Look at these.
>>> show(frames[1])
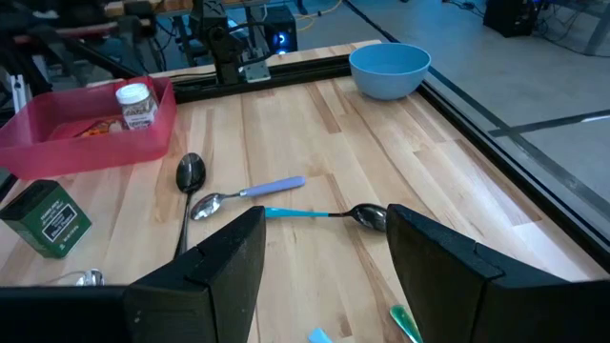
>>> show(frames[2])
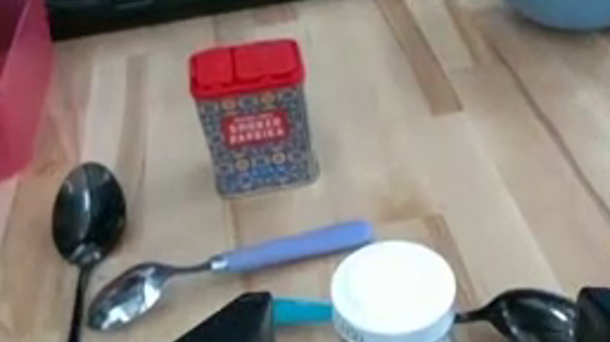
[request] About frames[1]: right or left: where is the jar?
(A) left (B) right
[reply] (A) left
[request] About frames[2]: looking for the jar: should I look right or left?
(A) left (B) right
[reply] (B) right
